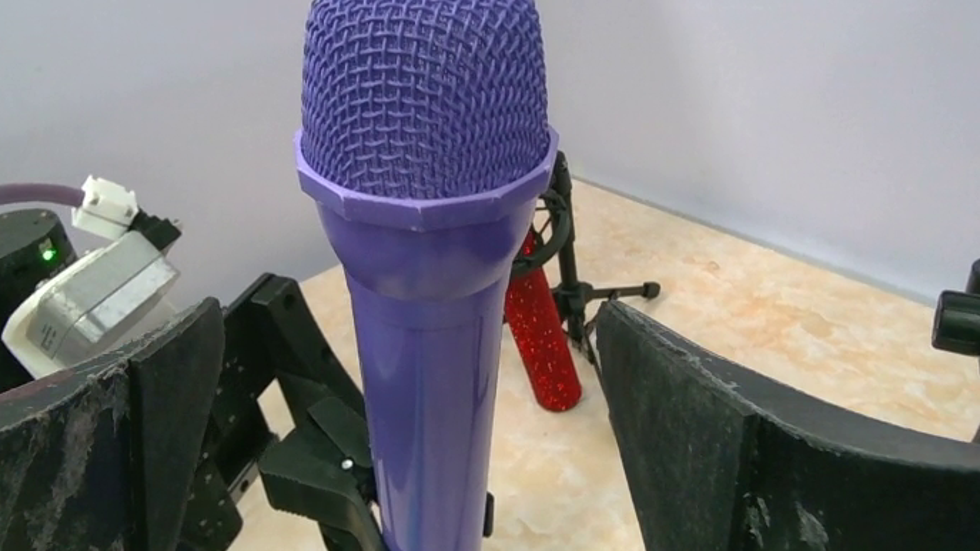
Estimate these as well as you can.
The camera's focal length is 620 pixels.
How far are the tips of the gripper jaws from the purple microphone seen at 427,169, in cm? 5.9 centimeters
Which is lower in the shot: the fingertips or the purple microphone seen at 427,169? the fingertips
